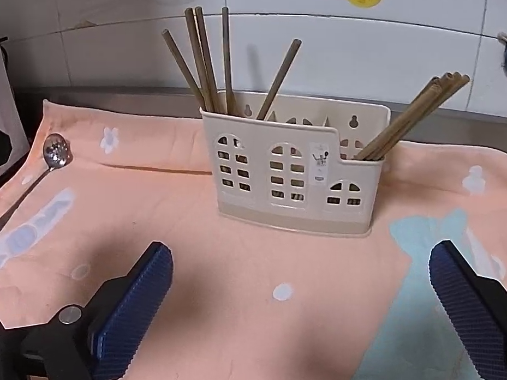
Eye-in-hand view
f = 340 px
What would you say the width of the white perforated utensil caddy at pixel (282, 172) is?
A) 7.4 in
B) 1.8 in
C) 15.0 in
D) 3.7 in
A
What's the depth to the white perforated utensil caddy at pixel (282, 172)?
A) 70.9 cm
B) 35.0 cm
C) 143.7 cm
B
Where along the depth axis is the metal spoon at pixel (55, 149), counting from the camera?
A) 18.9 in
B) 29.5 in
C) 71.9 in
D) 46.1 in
A
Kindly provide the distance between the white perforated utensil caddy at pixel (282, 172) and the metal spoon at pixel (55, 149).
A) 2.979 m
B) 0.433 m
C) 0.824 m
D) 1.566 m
B
